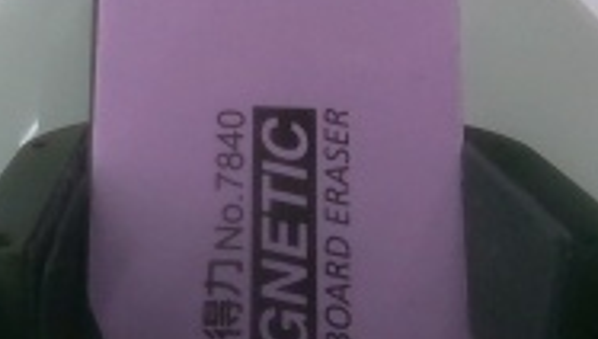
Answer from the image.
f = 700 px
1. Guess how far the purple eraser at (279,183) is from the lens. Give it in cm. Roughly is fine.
That's 8 centimetres.
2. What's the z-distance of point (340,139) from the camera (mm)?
83 millimetres or so.
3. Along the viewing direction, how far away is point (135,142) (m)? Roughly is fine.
Looks like 0.08 metres.
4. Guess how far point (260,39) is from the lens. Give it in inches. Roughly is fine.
Approximately 3 inches.
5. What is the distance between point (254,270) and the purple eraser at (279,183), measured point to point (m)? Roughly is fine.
Straight line: 0.01 metres.
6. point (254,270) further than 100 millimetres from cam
no
